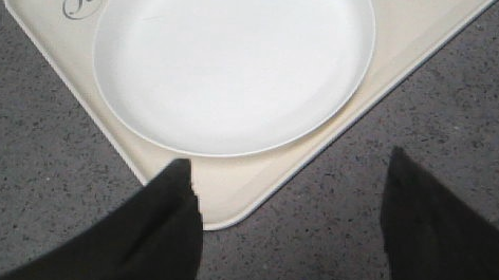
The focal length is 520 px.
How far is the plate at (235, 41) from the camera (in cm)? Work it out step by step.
True span: about 18.3 cm
Edge pixels: (94, 42), (373, 42)
Span in pixels = 373 - 94 = 279 px
Distance from the camera = focal length * true span / span in pixels = 520 * 18.3 / 279 = 34.1 cm
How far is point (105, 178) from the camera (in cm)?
31.1
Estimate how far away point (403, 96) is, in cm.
32.7
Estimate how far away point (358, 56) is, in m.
0.334
